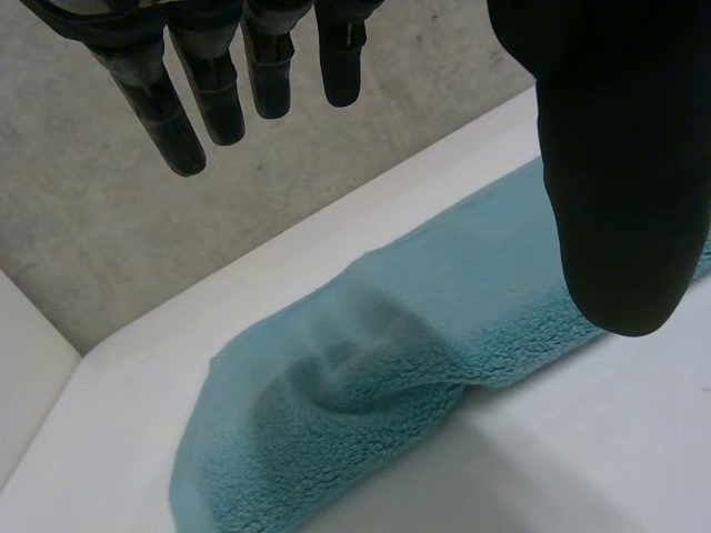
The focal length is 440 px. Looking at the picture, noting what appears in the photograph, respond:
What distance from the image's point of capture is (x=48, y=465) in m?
0.36

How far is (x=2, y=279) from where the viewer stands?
0.55m

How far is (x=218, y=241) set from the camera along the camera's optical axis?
2.115 ft

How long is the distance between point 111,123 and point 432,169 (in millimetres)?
424

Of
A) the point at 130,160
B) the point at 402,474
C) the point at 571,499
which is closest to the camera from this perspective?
the point at 571,499

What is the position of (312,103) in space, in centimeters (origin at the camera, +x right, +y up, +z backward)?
(-6.4, 24.3, -63.5)

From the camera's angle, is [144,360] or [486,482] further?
[144,360]

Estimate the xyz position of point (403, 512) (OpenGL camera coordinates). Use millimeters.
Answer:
(18, -95, -170)

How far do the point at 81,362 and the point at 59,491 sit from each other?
0.32 metres

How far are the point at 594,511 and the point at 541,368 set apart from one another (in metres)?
0.07

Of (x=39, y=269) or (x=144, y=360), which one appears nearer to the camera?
(x=144, y=360)

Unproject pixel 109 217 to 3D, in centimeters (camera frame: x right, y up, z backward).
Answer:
(-33.7, 7.3, -59.2)

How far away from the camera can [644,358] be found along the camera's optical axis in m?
0.18

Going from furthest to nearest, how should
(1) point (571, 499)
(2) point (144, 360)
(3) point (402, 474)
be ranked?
(2) point (144, 360) → (3) point (402, 474) → (1) point (571, 499)

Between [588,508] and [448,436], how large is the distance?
61 millimetres

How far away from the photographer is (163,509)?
24.0 centimetres

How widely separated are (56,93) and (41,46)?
5.3 centimetres

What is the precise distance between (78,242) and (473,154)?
0.54 metres

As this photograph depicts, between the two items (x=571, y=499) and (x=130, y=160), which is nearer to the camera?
(x=571, y=499)

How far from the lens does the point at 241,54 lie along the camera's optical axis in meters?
0.59

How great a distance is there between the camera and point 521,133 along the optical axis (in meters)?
0.53

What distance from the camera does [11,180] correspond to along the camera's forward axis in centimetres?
54.6

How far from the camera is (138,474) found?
0.28 meters
